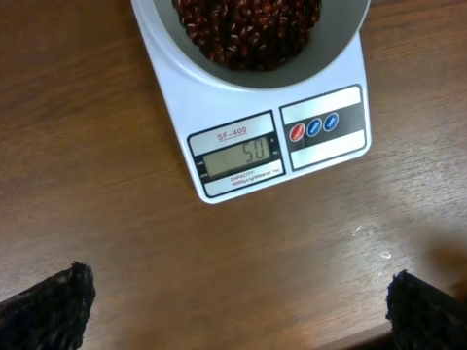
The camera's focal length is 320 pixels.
> What translation, sideways and vertical only, points the jaws at the white bowl at 217,73? Give it in millimetres. Use a full sentence.
The planar move that aligns the end effector with the white bowl at 217,73 is 16mm left and 45mm up.
> Give the horizontal offset in the image from the fingertips to the display at 247,154. Give it in millimetres. Use a full sentence.
The TCP must translate sideways to align with the display at 247,154, by 1mm right.
> Suppose you drive the end effector forward by 290mm. Would you still come up short of the display at 247,154?
no
> Is the gap between the fingertips and the scale at 267,130 smaller than 92mm?
no
> With 200mm more along my pointing direction, would I still be short of the white bowl at 217,73?
no
